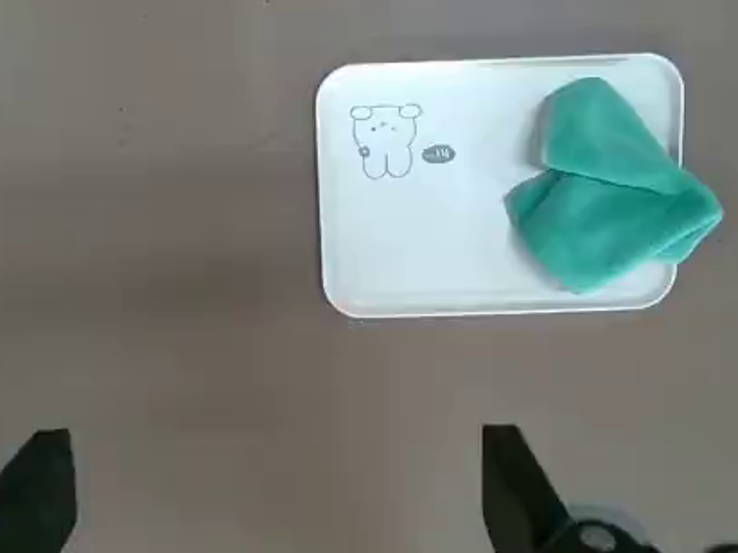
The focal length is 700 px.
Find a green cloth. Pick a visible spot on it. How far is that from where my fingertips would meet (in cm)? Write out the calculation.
Where the fingertips would meet: at (283, 431), depth ~ 15.6 cm
Green cloth: at (613, 207), depth ~ 55.7 cm
Forward = object depth - fingertip depth = 55.7 - 15.6 = 40.1 cm
Right of the fingertips ~ 24.2 cm
Down from the fingertips ~ -3.9 cm
Total distance = sqrt(forward**2 + right**2 + down**2) = sqrt(40.1**2 + 24.2**2 + (-3.9)**2) = 47.0 cm
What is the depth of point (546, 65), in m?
0.579
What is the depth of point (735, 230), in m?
0.598
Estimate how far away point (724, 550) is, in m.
0.093
